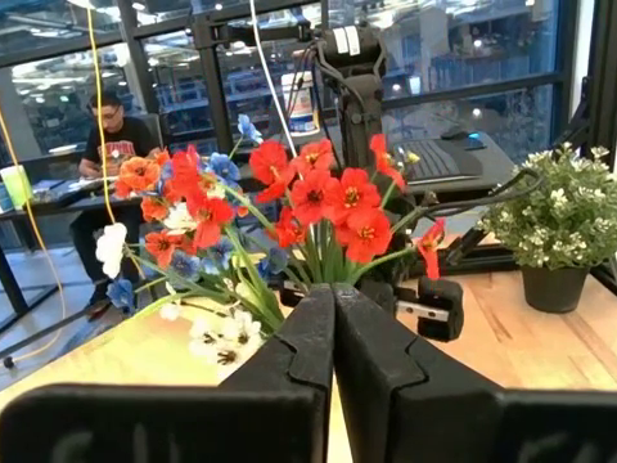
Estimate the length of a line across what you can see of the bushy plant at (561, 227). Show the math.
Real size ≈ 14.5 cm
Endpoints: (526, 265), (612, 174)
Apparent size = √((612 − 526)² + (265 − 174)²) = 125 px
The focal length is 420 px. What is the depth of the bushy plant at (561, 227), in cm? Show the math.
Depth = focal length × real size ÷ apparent size = 420 × 14.5 ÷ 125 = 48.7 cm
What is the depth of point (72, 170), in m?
3.479
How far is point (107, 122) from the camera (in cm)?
277.6
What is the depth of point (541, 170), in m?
0.531
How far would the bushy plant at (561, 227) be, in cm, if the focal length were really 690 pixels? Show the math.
Depth = focal length × real size ÷ apparent size = 690 × 14.5 ÷ 125 = 80.0 cm
